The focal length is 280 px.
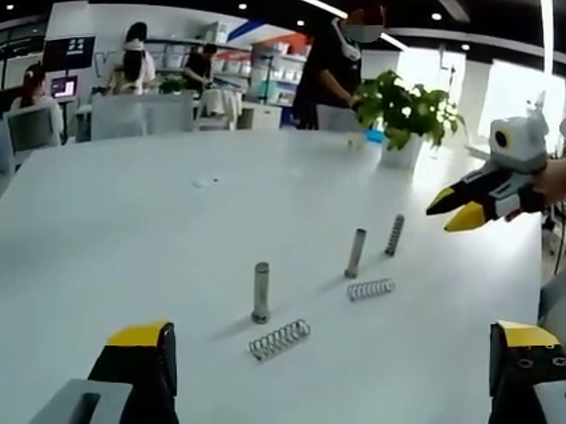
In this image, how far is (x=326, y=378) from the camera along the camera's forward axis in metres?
0.185

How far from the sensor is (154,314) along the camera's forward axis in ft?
0.740

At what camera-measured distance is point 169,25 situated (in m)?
3.758

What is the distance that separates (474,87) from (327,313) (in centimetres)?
439.4

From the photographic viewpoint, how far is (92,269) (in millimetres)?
261

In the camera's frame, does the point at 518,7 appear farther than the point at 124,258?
Yes

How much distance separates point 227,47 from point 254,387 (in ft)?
17.070

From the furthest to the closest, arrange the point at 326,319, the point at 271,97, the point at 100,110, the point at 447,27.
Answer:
the point at 271,97 > the point at 447,27 > the point at 100,110 > the point at 326,319

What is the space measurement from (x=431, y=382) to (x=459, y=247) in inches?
11.27

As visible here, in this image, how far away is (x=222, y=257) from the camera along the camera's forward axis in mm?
324

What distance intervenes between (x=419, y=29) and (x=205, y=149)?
13.732 ft

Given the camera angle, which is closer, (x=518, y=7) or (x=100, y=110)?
(x=100, y=110)

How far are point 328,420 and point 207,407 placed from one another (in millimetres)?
82

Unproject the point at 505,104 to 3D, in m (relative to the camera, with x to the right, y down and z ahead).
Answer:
(3.034, -1.519, 2.783)

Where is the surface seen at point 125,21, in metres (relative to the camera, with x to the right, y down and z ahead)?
(-2.720, -3.006, 3.278)

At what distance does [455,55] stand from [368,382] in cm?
471.2

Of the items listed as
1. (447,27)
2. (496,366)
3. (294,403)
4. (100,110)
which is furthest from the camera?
(447,27)

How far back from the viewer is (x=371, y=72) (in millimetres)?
4503

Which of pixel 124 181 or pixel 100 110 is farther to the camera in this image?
pixel 100 110

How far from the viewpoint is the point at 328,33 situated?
1.366 metres

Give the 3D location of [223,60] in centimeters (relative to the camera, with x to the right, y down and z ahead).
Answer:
(-112.9, -265.0, 440.0)

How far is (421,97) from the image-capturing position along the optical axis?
0.738 meters

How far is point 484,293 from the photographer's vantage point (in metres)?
0.279
